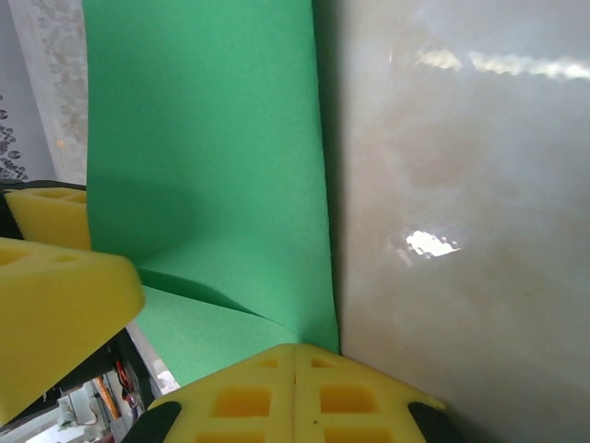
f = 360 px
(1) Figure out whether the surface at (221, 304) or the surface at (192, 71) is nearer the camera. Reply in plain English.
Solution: The surface at (192, 71) sits closer.
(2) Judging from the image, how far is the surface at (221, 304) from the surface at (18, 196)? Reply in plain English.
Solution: Around 7.7 cm.
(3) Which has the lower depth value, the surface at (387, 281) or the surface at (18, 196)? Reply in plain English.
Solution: It looks like the surface at (387, 281) is nearer.
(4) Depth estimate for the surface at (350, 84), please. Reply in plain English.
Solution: About 5.9 cm from the camera.
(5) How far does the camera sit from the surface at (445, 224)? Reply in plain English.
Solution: Its depth is about 5.2 cm.
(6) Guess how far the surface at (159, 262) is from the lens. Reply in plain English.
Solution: 11.1 cm or so.
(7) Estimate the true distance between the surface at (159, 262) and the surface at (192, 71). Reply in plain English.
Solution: About 5.9 cm.
